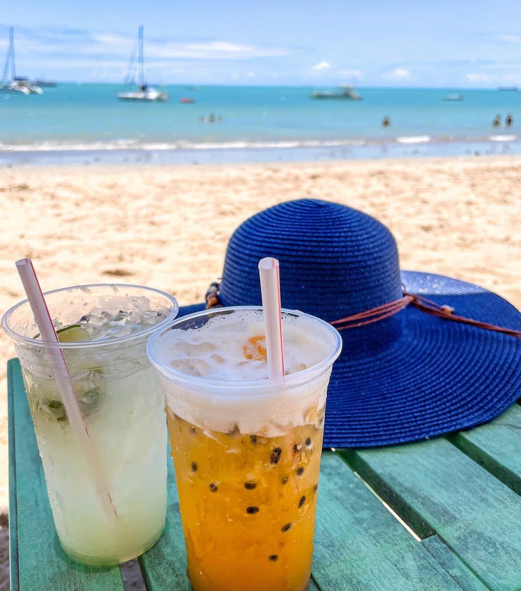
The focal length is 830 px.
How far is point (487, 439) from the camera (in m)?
0.633
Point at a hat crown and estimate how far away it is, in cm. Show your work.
Position in the image: (315, 259)
Opposite edges: (227, 250), (399, 270)
Apparent span = sqrt((399 - 227)^2 + (270 - 250)^2) = 173 px
Physical span ≈ 16.3 cm
Distance from the camera = focal length * physical span / apparent span = 830 * 16.3 / 173 = 78.2 cm
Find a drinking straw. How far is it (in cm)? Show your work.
Position in the image: (64, 381)
Opposite edges: (23, 260), (112, 517)
Apparent span = sqrt((112 - 23)^2 + (517 - 260)^2) = 272 px
Physical span ≈ 15.1 cm
Distance from the camera = focal length * physical span / apparent span = 830 * 15.1 / 272 = 46.1 cm
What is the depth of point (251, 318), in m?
0.504
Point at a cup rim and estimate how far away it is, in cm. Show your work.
Position in the image: (244, 384)
Opposite edges: (150, 360), (339, 353)
Apparent span = sqrt((339 - 150)^2 + (360 - 353)^2) = 189 px
Physical span ≈ 9.7 cm
Distance from the camera = focal length * physical span / apparent span = 830 * 9.7 / 189 = 42.6 cm
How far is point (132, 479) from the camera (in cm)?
50.2
